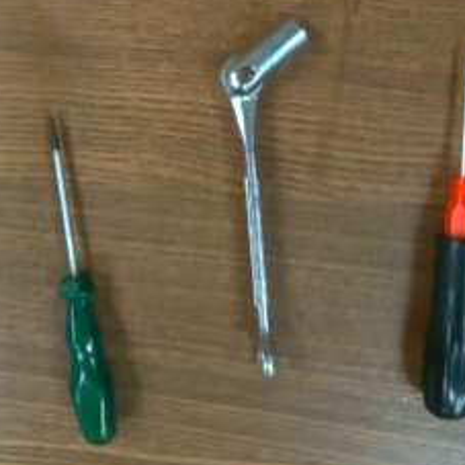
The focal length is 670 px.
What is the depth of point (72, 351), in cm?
27.6
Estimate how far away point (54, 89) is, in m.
0.266
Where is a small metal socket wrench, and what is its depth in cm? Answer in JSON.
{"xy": [248, 68], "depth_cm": 25.7}
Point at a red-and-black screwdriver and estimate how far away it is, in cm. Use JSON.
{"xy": [453, 353], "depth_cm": 26.4}
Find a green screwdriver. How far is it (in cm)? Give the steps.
Location: (89, 377)
Endpoints: (58, 121), (98, 444)
Apparent size = √((98 − 58)² + (444 − 121)²) = 325 px
True size ≈ 13.6 cm
Depth = focal length × true size / apparent size = 670 × 13.6 / 325 = 28.0 cm
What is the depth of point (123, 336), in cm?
28.5
